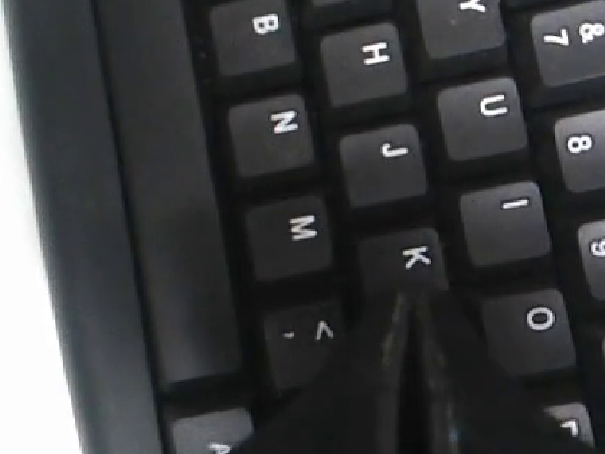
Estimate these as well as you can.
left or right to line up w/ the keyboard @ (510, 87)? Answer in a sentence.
The keyboard lies to the gripper's right.
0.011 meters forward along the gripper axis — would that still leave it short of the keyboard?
Yes
